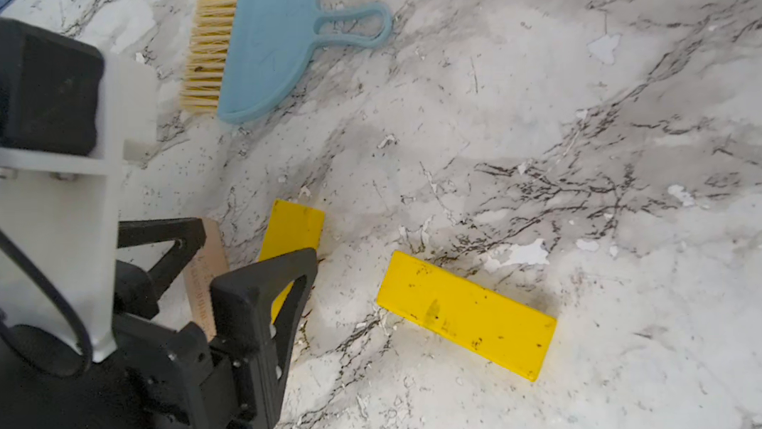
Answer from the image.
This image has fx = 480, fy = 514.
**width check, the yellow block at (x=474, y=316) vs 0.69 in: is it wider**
yes

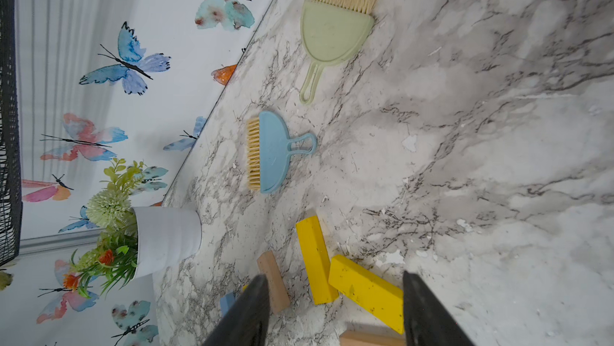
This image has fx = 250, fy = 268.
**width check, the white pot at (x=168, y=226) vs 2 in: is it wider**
yes

